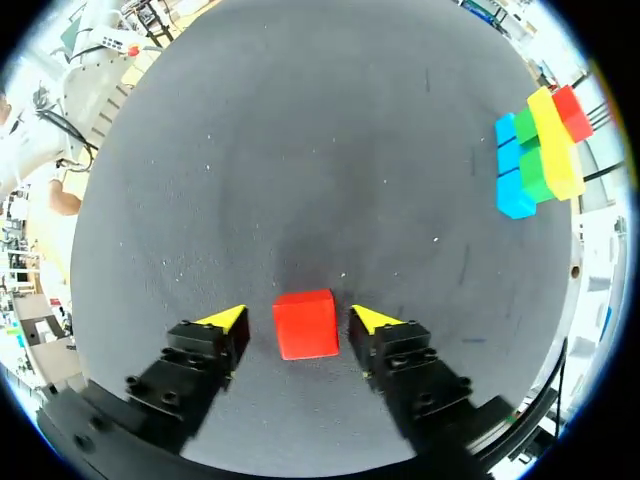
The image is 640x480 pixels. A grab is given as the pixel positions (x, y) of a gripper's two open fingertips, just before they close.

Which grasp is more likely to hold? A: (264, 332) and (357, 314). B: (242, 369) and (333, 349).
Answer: A

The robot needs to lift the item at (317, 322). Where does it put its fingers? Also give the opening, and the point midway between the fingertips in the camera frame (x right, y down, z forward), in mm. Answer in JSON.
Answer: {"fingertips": [[265, 320], [352, 310]], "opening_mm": 52, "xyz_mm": [1, 48, 115]}

